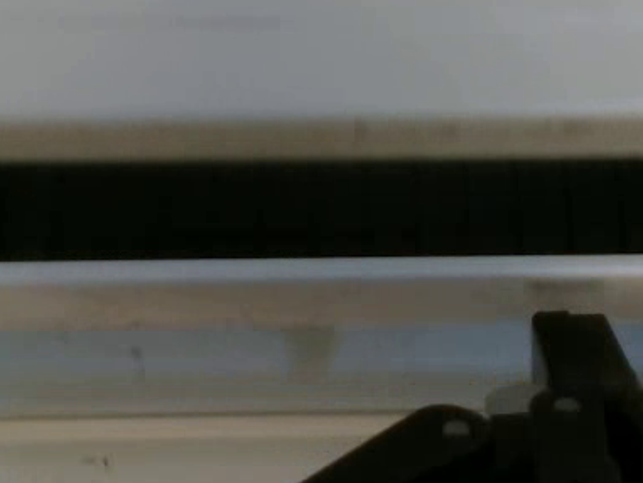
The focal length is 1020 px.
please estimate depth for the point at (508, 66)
0.185m
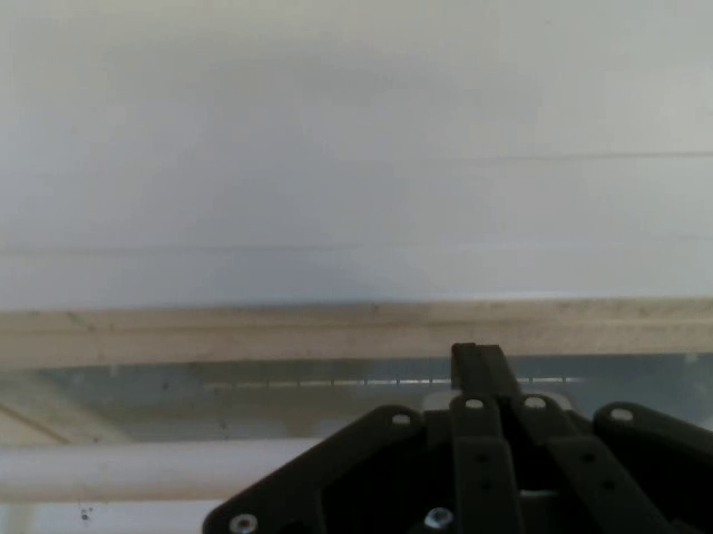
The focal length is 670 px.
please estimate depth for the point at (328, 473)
0.115m
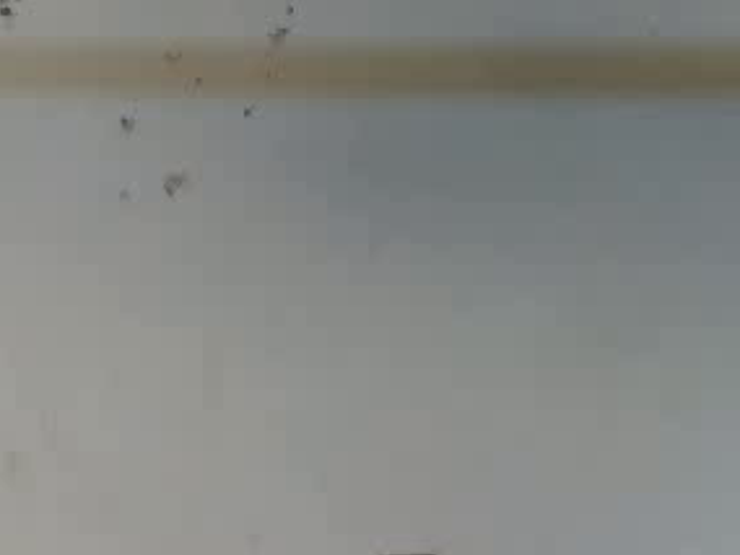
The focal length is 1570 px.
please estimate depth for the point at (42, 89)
0.468m
